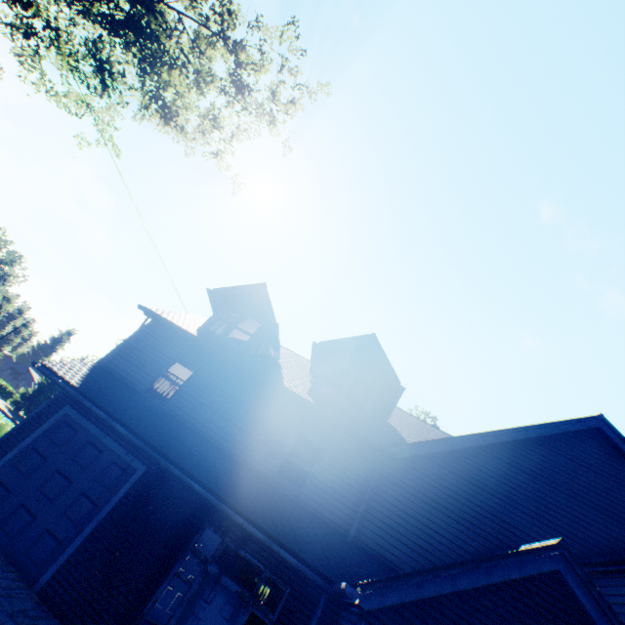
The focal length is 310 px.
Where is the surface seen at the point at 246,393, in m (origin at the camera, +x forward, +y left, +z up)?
(10.27, 2.17, -2.65)

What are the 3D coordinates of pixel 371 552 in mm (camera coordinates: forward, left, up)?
(7656, -1448, -5874)

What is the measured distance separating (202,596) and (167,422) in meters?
4.19

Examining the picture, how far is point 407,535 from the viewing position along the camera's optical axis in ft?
26.0

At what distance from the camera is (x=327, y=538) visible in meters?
7.42

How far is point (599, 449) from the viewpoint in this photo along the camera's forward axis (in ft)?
31.7

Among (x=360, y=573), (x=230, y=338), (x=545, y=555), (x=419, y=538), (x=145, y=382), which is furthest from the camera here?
(x=230, y=338)

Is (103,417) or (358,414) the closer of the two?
(103,417)

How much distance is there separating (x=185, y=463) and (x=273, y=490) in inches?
94.8

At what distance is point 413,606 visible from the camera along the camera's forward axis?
5195mm

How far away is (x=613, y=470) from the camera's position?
9.27 m

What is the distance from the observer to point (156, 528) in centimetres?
773

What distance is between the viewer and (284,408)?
32.8 ft

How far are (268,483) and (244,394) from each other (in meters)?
2.85

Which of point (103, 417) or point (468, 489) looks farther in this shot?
point (468, 489)

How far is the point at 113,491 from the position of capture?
8.26 meters

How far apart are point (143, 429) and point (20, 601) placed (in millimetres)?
3628

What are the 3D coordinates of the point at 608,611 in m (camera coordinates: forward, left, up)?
(4.83, -4.58, -4.62)

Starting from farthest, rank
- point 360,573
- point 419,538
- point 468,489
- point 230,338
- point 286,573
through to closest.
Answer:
point 230,338, point 468,489, point 419,538, point 286,573, point 360,573

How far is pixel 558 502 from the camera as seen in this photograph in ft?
28.2

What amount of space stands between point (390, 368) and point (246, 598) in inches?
281

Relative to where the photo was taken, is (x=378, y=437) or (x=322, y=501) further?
(x=378, y=437)

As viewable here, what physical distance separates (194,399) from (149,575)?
4.31 m
